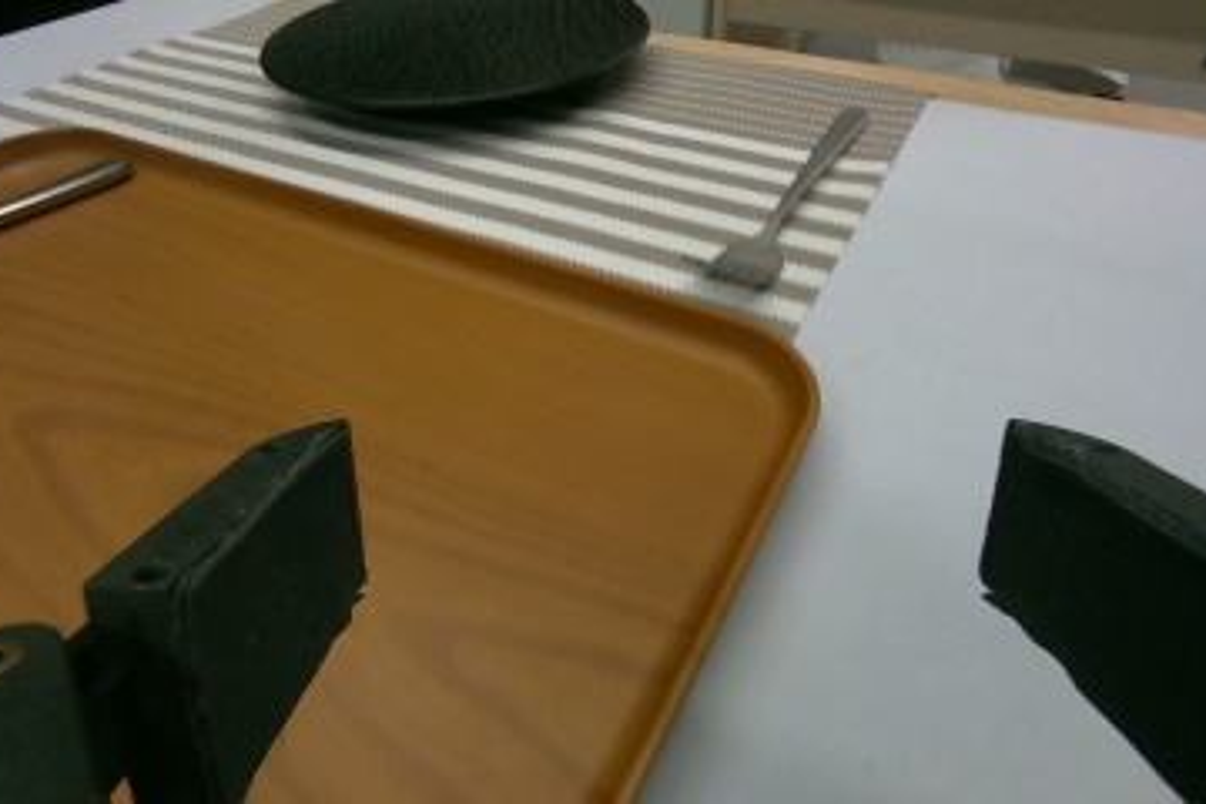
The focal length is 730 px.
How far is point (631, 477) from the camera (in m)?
0.188
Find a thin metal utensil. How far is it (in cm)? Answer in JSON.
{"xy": [745, 262], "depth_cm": 26.0}
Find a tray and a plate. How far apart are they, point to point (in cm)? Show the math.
Tray: pixel (212, 309), depth ≈ 24.5 cm
Plate: pixel (366, 55), depth ≈ 40.5 cm
Difference across the image ≈ 16.2 cm
Depth difference = 40.5 - 24.5 = 16.0 cm
Distance = √(difference across the image² + depth difference²) = √(16.2² + 16.0²) = 22.8 cm
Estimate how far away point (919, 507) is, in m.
0.182
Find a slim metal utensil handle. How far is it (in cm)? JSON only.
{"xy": [112, 172], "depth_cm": 31.3}
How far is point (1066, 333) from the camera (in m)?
0.231
